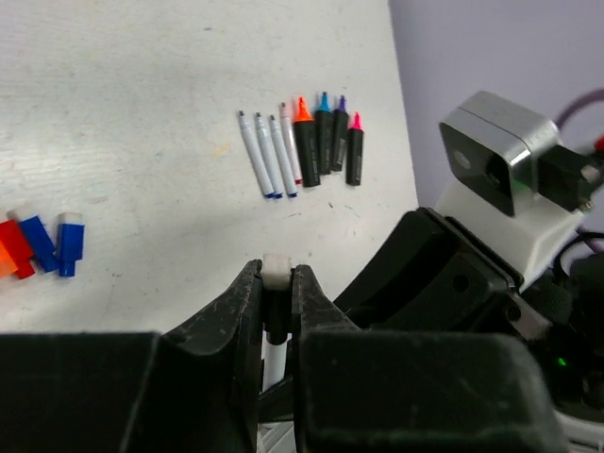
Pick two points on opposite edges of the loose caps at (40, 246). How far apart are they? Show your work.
Actual span: about 3.4 cm
Edge pixels: (29, 218), (51, 271)
Apparent span = sqrt((51 - 29)^2 + (271 - 218)^2) = 57 px
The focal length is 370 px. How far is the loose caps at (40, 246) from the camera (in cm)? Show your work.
Depth = focal length * actual span / apparent span = 370 * 3.4 / 57 = 22.1 cm
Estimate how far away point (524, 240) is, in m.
0.156
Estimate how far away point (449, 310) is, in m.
0.153
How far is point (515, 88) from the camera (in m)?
0.576
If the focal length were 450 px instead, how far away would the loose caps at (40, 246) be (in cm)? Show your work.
Depth = focal length * actual span / apparent span = 450 * 3.4 / 57 = 26.8 cm
